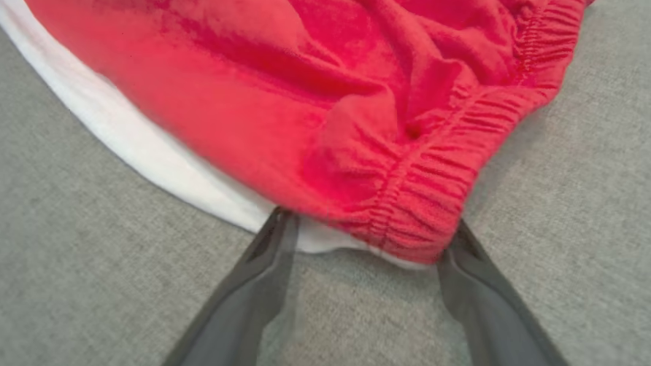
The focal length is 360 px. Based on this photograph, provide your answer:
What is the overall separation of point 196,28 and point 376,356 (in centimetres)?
14.2

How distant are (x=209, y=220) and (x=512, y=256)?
0.305ft

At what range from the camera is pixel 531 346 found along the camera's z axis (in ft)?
0.205

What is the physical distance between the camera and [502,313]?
2.74 inches

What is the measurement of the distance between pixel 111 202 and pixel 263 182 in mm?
56

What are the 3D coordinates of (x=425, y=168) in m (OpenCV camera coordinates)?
(0.027, -0.004, 0.095)

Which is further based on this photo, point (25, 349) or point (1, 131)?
point (1, 131)

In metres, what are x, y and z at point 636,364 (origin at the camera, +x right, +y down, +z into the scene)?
(0.077, 0.045, 0.081)

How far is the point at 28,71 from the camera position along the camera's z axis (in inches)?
6.78

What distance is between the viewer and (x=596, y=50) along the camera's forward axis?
0.495 feet

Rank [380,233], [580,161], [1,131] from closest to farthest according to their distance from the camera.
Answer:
[380,233] < [580,161] < [1,131]

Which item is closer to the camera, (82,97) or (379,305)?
(379,305)

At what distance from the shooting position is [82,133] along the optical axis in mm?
146

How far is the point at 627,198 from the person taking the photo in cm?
10.6

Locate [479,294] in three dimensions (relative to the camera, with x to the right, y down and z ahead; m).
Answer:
(0.033, 0.024, 0.075)

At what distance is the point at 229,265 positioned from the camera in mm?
108

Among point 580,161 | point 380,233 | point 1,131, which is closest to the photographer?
point 380,233

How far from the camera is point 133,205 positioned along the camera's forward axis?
0.124m

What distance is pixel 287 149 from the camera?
0.396ft

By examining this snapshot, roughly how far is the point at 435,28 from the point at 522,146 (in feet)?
0.180

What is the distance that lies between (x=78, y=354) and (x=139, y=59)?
0.374 ft

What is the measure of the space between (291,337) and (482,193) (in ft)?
0.236
